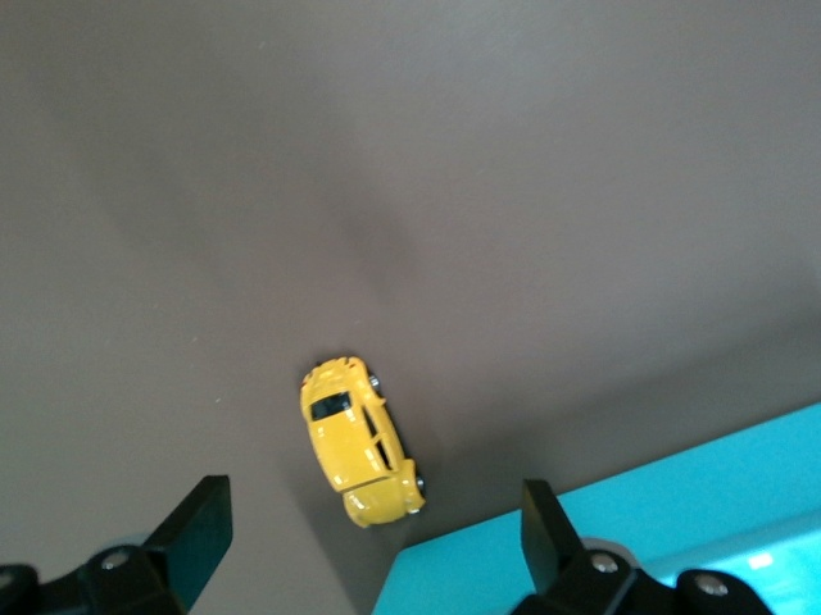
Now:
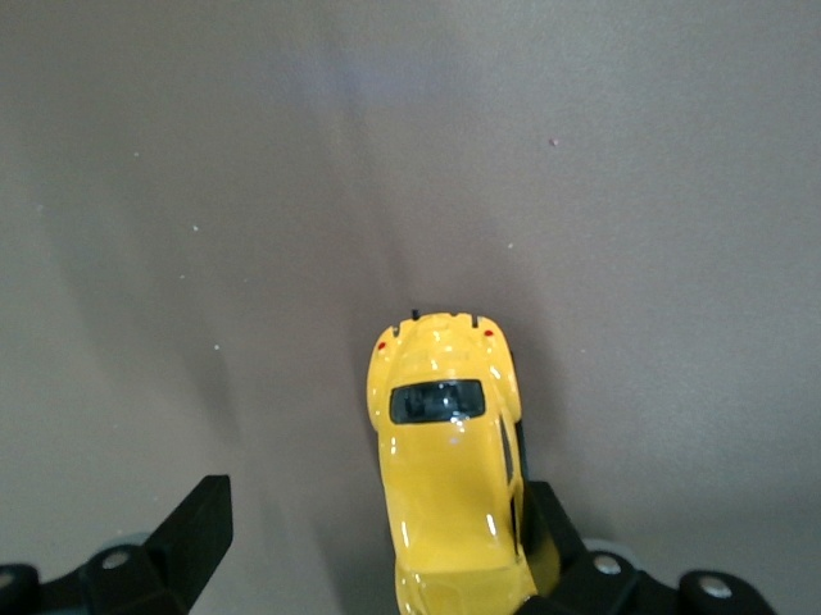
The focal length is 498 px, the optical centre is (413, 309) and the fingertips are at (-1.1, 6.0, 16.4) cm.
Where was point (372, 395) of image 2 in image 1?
[303, 409]
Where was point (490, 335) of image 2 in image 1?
[354, 365]
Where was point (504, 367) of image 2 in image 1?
[363, 379]
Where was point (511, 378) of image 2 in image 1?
[368, 384]
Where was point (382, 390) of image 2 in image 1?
[307, 406]
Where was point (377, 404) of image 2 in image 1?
[306, 413]
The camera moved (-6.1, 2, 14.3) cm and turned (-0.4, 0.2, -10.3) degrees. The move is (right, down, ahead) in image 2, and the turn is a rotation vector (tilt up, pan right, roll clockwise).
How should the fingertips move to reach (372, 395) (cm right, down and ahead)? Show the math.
Match in image 1: (303, 409)
Lens distortion: small
Corrected for the turn = (303, 409) rotated by (0.4, -0.2, 10.3) degrees = (286, 384)
Disparity in x = 286 - 372 = -86 px
Pixels from centre = 286 - 413 = -127 px
Depth = (focal length · move right - pixels from centre · move ahead) / disparity = (498 · (-6.1) - (-127) · 14.3) / (-86) = (-3037.8 - (-1816.1)) / (-86) = -1221.7 / (-86) = 14.2 cm
Right of the camera = (x - centre x) · depth / focal length = (372 - 413) · 14.2 / 498 = -1.2 cm
Down from the camera = (y - centre y) · depth / focal length = (395 - 309) · 14.2 / 498 = 2.5 cm
From the fingertips = (right, down, depth) - fingertips = (-1.2, 2.5, 14.2) - (-1.1, 6.0, 16.4) = (-0.1, -3.5, -2.2) cm
Between the fingers? no
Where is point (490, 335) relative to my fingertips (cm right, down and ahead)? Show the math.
Match in image 1: (354, 365)
Lens distortion: small
Corrected for the turn = (354, 365) rotated by (0.4, -0.2, 10.3) degrees = (344, 350)
Disparity in x = 344 - 490 = -146 px
Pixels from centre = 344 - 413 = -69 px
Depth = (focal length · move right - pixels from centre · move ahead) / disparity = (498 · (-6.1) - (-69) · 14.3) / (-146) = (-3037.8 - (-986.7)) / (-146) = -2051.1 / (-146) = 14.0 cm
Right of the camera = (x - centre x) · depth / focal length = (490 - 413) · 14.0 / 498 = 2.2 cm
Down from the camera = (y - centre y) · depth / focal length = (335 - 309) · 14.0 / 498 = 0.7 cm
From the fingertips = (right, down, depth) - fingertips = (2.2, 0.7, 14.0) - (-1.1, 6.0, 16.4) = (3.3, -5.3, -2.4) cm
Between the fingers? no
